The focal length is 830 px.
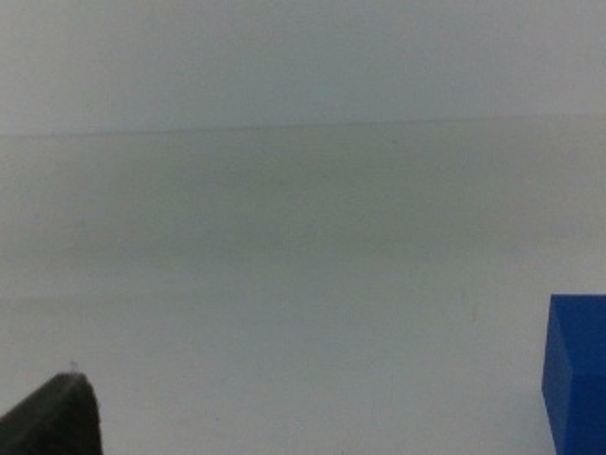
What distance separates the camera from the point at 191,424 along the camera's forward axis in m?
0.375

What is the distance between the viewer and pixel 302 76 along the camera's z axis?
643 mm

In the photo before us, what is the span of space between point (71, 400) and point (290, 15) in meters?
0.544

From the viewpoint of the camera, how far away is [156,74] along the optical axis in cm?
64.4

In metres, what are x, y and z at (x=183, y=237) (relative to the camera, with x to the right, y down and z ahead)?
(-0.073, 0.006, 0.513)

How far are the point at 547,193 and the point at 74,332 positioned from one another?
12.24 inches

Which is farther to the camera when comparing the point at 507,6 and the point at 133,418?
the point at 507,6

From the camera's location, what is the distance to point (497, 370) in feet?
1.318

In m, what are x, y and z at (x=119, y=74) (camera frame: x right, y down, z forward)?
(-0.142, -0.118, 0.644)

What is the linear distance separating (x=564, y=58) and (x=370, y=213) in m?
0.221

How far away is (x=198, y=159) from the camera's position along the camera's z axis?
603 millimetres

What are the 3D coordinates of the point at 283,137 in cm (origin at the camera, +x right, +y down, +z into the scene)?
(-1.5, -6.8, 63.1)

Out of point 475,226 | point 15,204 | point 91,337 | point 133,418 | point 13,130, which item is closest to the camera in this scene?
point 133,418

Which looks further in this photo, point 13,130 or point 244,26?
point 13,130

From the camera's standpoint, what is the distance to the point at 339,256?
19.31 inches

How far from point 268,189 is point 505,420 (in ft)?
0.814

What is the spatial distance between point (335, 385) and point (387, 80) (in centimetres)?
31.7

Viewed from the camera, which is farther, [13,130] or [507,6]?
[13,130]

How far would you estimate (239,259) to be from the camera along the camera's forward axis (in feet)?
1.605

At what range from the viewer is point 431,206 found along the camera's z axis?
1.768 feet

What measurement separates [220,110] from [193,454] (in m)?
0.354

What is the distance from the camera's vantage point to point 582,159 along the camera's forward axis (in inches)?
23.08

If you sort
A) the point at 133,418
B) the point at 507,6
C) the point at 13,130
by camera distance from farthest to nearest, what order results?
the point at 13,130 > the point at 507,6 > the point at 133,418
